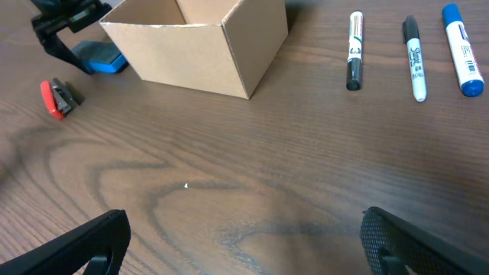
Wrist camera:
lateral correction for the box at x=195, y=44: Left: 5 centimeters.
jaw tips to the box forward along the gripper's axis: 19 centimeters.
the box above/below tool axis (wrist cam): Up: 5 centimeters.
